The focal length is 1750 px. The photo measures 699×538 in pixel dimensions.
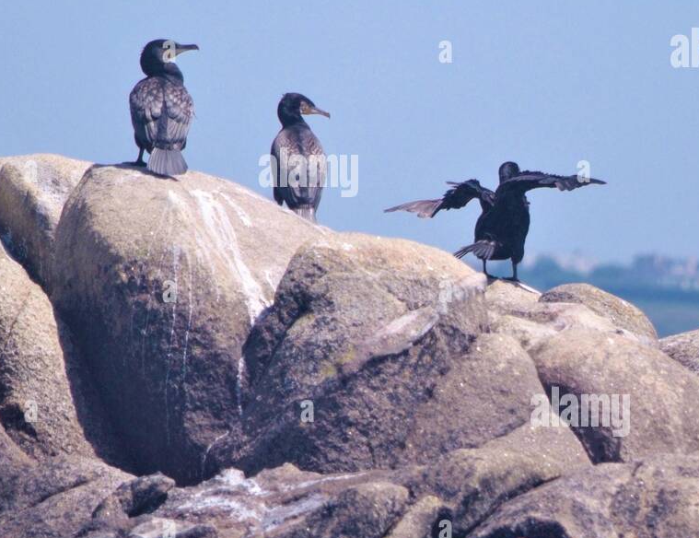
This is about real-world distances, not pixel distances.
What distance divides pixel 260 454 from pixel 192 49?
536 cm

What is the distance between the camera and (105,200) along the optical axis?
50.4ft

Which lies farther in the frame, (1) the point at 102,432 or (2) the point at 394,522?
(1) the point at 102,432

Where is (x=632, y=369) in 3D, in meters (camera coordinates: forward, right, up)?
(13.87, 2.23, -0.79)

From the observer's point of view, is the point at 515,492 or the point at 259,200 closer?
the point at 515,492

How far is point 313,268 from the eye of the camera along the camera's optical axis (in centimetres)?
1438

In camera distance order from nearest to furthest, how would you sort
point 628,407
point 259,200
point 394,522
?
1. point 394,522
2. point 628,407
3. point 259,200

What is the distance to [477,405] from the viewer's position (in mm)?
13573

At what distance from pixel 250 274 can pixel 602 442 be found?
3468mm

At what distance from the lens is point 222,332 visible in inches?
573

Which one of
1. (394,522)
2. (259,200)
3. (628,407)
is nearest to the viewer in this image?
(394,522)

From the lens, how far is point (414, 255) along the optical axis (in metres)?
14.7

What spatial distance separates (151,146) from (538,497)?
6.21 metres

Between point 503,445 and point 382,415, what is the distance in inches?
39.8

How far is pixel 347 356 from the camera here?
44.8ft

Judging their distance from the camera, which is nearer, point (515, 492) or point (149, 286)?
point (515, 492)

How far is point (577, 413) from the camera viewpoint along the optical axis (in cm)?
1367

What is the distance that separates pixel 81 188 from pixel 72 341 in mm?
1566

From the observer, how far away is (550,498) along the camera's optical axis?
1137 cm

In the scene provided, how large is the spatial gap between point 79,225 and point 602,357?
4731 mm

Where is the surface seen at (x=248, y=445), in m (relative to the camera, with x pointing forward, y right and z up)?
(13.67, -0.79, -1.38)

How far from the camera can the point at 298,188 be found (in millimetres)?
18319

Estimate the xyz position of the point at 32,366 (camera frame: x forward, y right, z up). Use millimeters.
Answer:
(14653, -2661, -817)
